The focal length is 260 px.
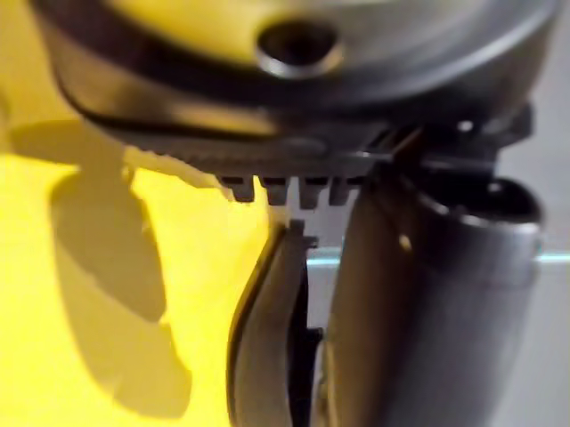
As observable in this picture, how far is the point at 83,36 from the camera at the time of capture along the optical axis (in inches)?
1.52

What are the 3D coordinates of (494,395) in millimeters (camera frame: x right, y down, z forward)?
(39, 33, 52)

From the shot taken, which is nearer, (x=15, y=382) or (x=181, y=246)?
(x=15, y=382)

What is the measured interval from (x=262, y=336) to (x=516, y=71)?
0.128 m

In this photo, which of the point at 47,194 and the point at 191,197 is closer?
the point at 47,194

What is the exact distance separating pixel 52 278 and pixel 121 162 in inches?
1.57

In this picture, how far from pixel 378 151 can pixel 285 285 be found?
0.415 ft

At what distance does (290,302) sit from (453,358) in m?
0.108

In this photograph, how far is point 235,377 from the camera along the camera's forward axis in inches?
4.93

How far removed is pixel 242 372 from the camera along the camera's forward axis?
0.121 metres

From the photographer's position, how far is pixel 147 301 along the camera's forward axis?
9.4cm

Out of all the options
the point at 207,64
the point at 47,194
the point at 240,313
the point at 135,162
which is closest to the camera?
the point at 207,64

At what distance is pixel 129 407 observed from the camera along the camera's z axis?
0.270 ft

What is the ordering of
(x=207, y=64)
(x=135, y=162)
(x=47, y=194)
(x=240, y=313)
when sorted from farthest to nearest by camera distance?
(x=240, y=313) → (x=135, y=162) → (x=47, y=194) → (x=207, y=64)

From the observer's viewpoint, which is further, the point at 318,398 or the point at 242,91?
the point at 318,398

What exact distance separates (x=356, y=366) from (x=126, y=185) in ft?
0.288

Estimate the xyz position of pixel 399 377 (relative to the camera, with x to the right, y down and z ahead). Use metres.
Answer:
(0.022, 0.032, 0.056)

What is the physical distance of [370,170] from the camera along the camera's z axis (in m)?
0.064

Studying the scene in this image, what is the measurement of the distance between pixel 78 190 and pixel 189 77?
0.052m

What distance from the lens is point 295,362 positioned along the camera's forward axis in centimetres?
12.2

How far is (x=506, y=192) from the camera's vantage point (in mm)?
51

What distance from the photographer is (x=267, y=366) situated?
11.8 centimetres

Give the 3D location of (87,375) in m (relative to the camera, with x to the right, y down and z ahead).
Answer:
(-0.055, 0.039, 0.069)
